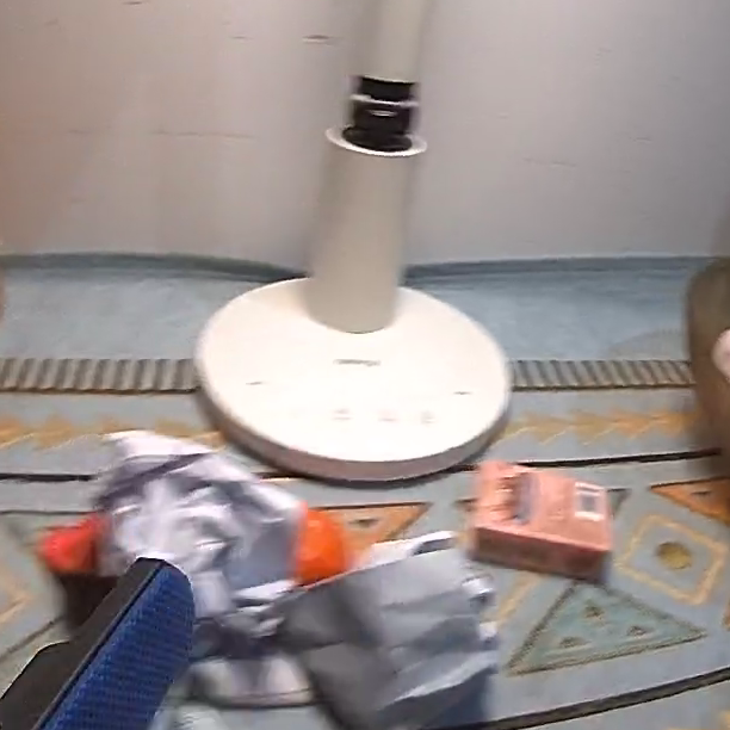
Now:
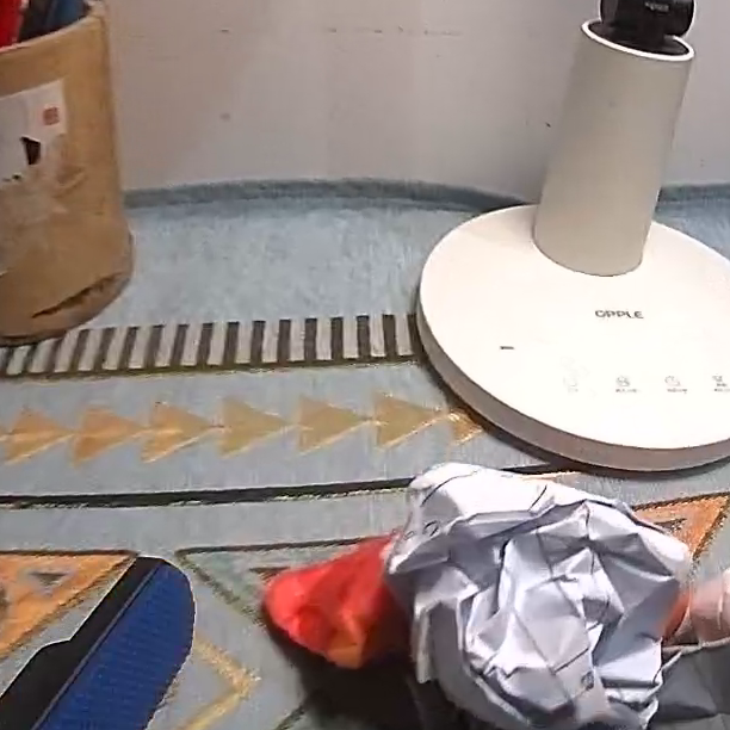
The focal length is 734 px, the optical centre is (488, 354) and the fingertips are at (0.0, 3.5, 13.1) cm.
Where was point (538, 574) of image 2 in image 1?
[176, 501]
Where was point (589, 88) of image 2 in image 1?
[336, 181]
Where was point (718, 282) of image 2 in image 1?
[455, 340]
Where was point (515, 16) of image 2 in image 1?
[299, 121]
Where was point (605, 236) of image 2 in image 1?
[352, 301]
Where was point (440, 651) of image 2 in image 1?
[116, 552]
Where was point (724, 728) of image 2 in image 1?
[340, 654]
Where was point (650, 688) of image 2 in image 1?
[266, 605]
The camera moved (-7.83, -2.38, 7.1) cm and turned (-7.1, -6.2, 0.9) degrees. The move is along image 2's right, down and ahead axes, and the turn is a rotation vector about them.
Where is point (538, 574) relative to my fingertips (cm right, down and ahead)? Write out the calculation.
Match in image 1: (176, 501)
Lens distortion: too large to triangulate
Estimated depth ≈ 13.8 cm
Right of the camera ≈ 1.0 cm
Down from the camera ≈ 4.3 cm
From the fingertips = (right, down, depth) - fingertips = (1.0, 4.3, 13.8) - (0.0, 3.5, 13.1) = (1.0, 0.8, 0.7) cm
Would closing now pinch that exact spot? yes
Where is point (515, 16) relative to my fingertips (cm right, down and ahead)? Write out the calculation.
Match in image 1: (299, 121)
Lens distortion: too large to triangulate
Estimated depth ≈ 30.8 cm
Right of the camera ≈ 1.2 cm
Down from the camera ≈ -15.3 cm
From the fingertips = (right, down, depth) - fingertips = (1.2, -15.3, 30.8) - (0.0, 3.5, 13.1) = (1.2, -18.8, 17.7) cm
Would closing now pinch that exact spot? no
